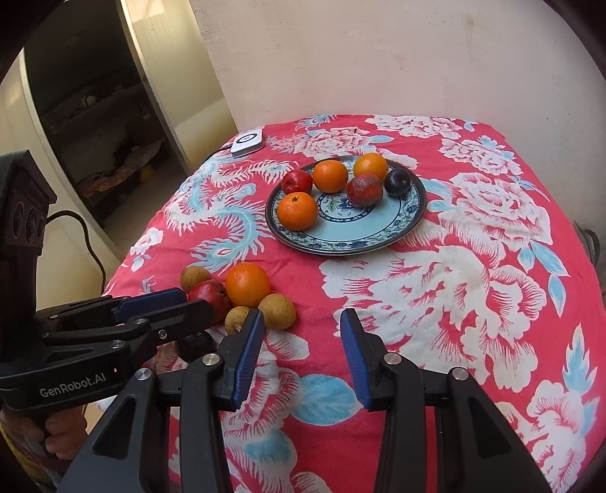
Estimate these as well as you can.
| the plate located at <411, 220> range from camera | 170 mm. |
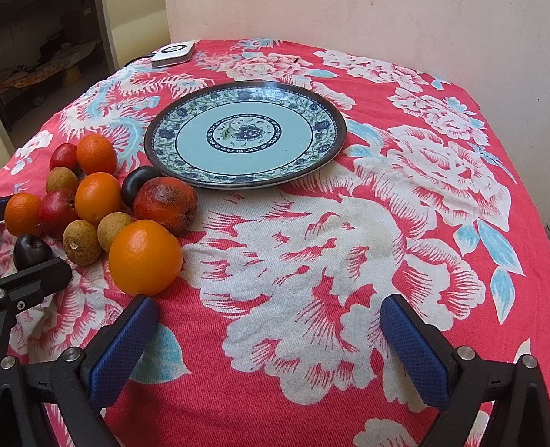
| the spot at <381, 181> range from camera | 165 mm. |
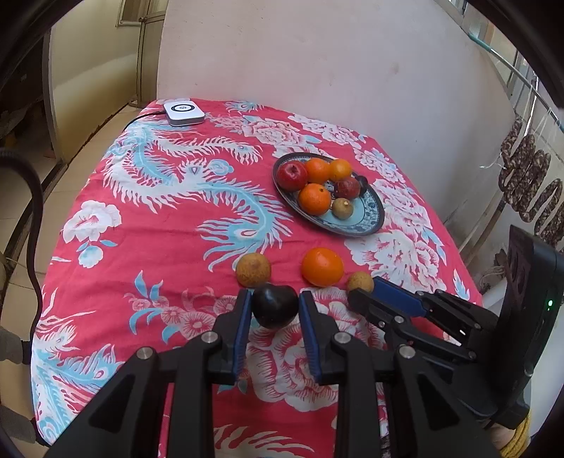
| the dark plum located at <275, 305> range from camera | 115 mm. |
